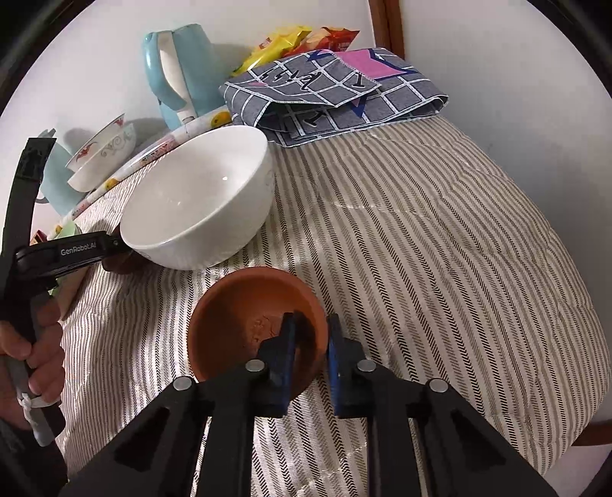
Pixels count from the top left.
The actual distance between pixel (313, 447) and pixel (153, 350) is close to 127 mm.
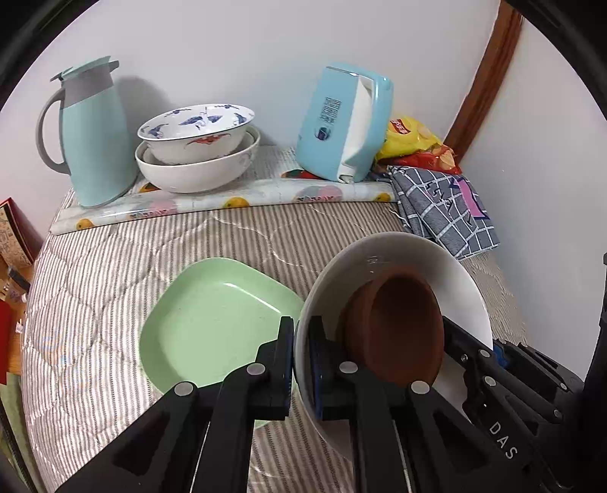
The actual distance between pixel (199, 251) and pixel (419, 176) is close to 376 mm.
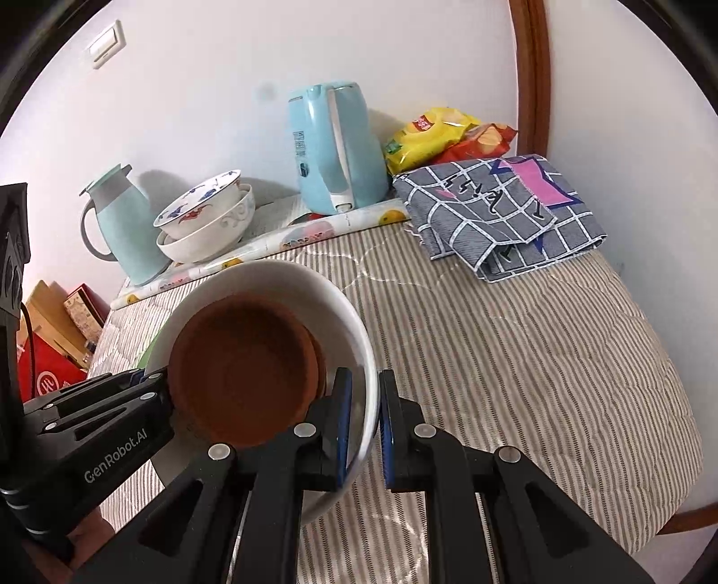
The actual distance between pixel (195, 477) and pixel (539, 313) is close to 309 mm.
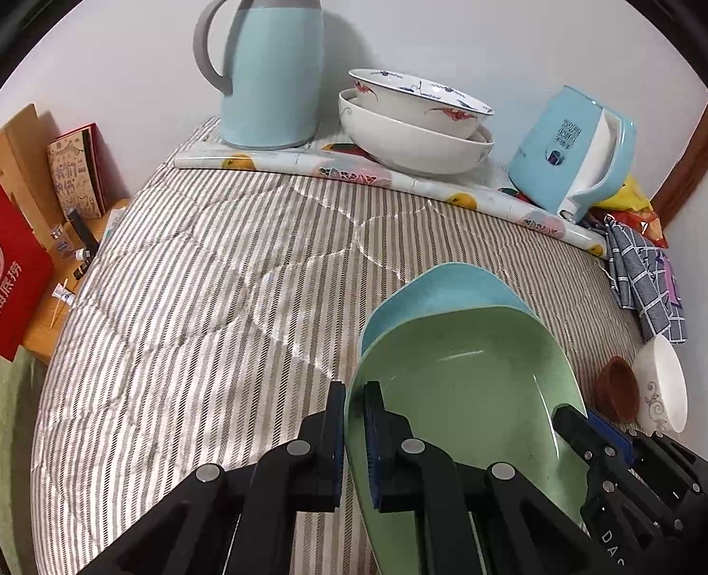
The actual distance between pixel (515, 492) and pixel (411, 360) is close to 88 mm.
